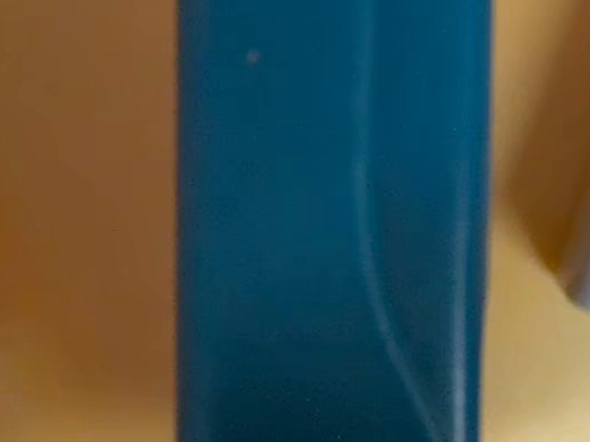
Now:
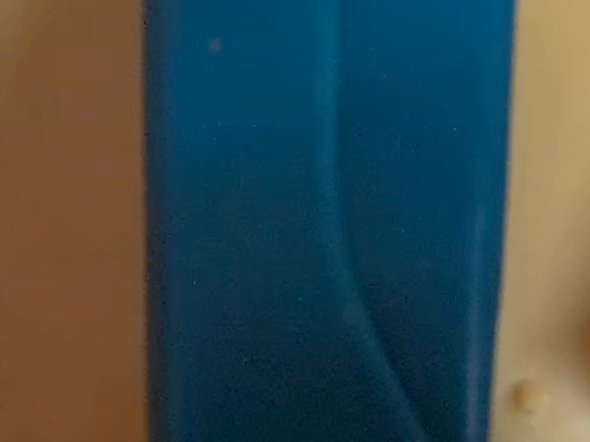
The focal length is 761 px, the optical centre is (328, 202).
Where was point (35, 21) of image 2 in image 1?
out of view
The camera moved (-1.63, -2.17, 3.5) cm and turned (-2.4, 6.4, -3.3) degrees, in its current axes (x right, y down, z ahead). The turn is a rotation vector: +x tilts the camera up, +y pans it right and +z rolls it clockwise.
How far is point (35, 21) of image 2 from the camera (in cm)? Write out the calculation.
Match in image 1: out of view, so can't triangulate
Estimated depth: about 8.7 cm
